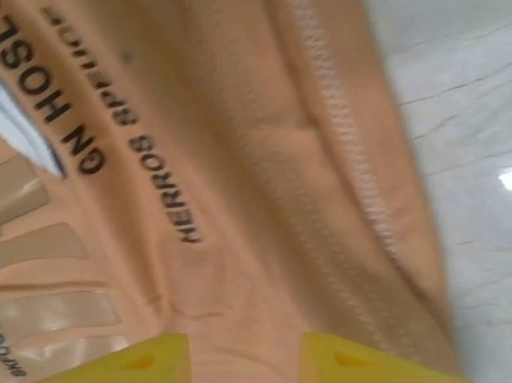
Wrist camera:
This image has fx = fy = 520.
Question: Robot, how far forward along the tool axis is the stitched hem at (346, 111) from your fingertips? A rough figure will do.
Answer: 6 centimeters

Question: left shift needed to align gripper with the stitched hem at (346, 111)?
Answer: Nope

